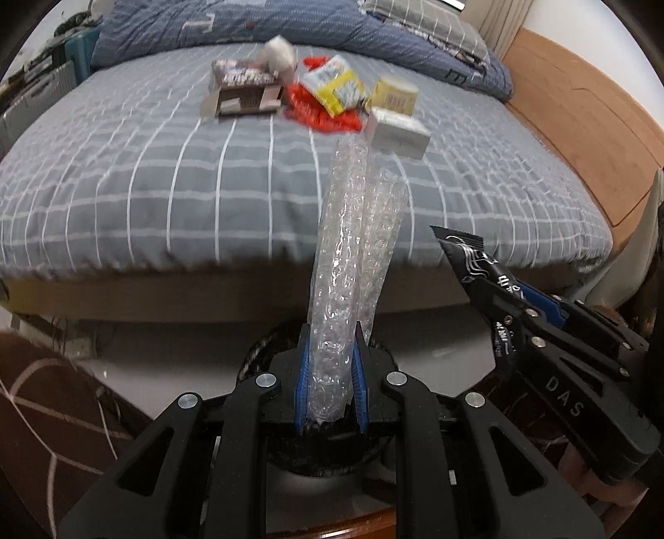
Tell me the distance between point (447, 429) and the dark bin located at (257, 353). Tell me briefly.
~0.371 m
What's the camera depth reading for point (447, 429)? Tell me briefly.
The depth is 0.062 m.
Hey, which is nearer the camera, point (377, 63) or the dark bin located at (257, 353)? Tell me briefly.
The dark bin located at (257, 353) is nearer the lens.
